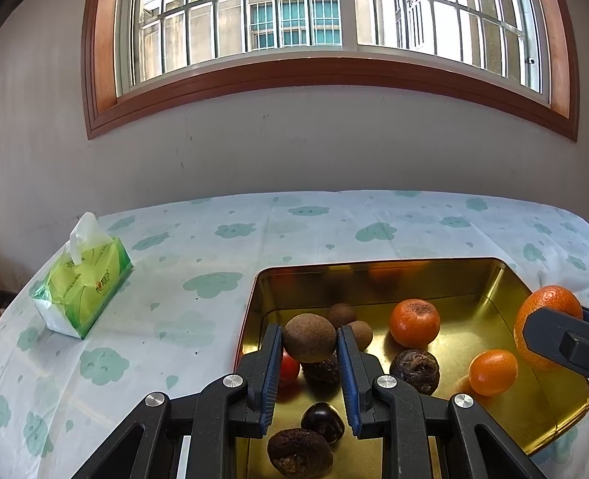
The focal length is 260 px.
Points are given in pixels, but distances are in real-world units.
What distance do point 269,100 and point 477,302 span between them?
55.0cm

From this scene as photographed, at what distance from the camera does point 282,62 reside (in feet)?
1.55

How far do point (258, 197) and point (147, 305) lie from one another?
0.30 meters

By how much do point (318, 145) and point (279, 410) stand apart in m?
0.54

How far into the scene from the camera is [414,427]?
50 mm

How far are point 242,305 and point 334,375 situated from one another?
12.1cm

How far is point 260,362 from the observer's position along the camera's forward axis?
0.286 feet

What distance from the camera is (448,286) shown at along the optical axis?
215 millimetres

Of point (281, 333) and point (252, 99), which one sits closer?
point (281, 333)

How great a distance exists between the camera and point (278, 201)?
468 mm

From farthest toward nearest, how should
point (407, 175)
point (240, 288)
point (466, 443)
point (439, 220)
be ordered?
point (407, 175) > point (439, 220) > point (240, 288) > point (466, 443)

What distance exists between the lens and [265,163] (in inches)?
23.51

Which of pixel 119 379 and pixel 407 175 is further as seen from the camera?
pixel 407 175

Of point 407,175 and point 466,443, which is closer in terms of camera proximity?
point 466,443

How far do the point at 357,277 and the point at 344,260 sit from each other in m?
0.09

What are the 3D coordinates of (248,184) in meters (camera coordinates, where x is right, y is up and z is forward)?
(-0.113, 0.135, 0.624)

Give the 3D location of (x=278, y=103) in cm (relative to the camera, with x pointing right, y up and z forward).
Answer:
(-3.9, 30.8, 52.8)

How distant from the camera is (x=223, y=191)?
63.6 cm

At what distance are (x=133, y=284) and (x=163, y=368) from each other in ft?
0.50

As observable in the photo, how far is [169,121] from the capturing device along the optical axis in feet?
1.82

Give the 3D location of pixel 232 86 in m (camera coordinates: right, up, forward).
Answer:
(-0.143, 0.350, 0.506)

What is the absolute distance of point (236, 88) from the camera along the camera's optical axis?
1.671 feet

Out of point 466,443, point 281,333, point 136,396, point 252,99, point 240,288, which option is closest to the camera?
point 466,443
